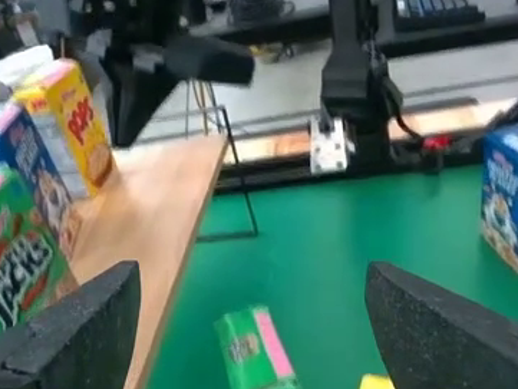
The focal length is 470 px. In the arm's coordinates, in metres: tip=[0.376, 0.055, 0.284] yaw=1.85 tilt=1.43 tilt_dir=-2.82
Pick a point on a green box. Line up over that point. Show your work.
Green box: pixel (259, 365)
Going straight down, the gripper lands: below the picture
Offset right in the picture ≈ -0.022 m
Offset up in the picture ≈ 0.115 m
Picture right, in the arm's axes = (cos(yaw), sin(yaw)) = (cos(1.85), sin(1.85)) = (-0.276, 0.961)
Picture up, in the arm's axes = (-sin(yaw), cos(yaw)) = (-0.961, -0.276)
Move = offset right × picture right + offset up × picture up = -0.022 × (-0.276, 0.961) + 0.115 × (-0.961, -0.276) = (-0.104, -0.053) m
Target = tip + move = (0.376, 0.055) + (-0.104, -0.053) = (0.272, 0.002) m
Length of the move = √((-0.104)² + (-0.053)²) = 0.117 m
Lined up already (within 0.02 m)? 0.117 ≥ 0.02, so no
